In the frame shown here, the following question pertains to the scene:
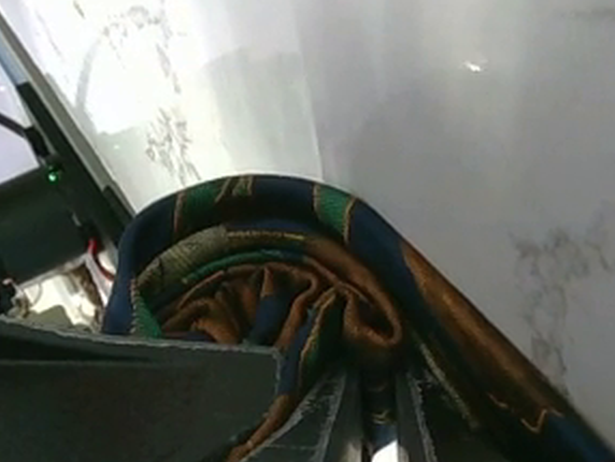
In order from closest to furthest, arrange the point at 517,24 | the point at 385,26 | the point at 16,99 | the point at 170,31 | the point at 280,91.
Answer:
1. the point at 517,24
2. the point at 385,26
3. the point at 280,91
4. the point at 170,31
5. the point at 16,99

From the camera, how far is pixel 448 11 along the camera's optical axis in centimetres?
9.3

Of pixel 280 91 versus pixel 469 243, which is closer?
pixel 469 243

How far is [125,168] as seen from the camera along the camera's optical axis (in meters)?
0.380

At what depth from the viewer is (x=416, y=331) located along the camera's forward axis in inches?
5.23

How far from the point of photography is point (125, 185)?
1.339 ft

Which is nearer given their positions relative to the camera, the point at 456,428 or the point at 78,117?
the point at 456,428

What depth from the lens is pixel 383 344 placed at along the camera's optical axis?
0.438ft

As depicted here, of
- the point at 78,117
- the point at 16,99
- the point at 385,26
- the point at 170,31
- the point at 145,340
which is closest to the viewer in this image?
the point at 385,26

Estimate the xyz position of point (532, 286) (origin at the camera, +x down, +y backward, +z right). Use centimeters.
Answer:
(0.7, -10.4, 2.8)

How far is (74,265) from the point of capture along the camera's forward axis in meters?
0.545

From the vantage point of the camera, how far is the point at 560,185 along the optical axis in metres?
0.088

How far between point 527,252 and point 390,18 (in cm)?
3.4

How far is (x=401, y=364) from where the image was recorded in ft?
0.442

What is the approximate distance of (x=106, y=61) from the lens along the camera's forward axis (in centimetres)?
29.8

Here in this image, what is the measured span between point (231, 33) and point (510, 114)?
85mm

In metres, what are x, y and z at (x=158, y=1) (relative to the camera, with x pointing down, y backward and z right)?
(-0.053, -0.201, -0.034)

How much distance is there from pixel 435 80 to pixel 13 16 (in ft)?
1.443

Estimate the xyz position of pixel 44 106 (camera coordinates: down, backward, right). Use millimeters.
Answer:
(-80, -565, -169)

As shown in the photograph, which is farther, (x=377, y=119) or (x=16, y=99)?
(x=16, y=99)

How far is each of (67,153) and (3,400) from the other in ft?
1.400

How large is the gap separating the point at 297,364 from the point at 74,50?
253 mm

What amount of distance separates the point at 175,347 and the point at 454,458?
5.2 centimetres
